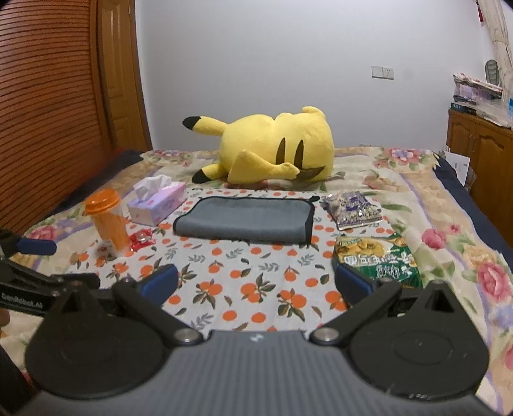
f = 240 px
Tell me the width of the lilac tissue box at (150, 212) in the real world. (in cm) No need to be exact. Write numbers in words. seven centimetres
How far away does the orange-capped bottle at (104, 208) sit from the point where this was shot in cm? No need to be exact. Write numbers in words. thirty-nine centimetres
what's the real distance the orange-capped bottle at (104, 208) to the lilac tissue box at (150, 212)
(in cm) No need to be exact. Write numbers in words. fifteen centimetres
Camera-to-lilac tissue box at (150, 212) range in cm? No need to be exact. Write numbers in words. fifty-four centimetres
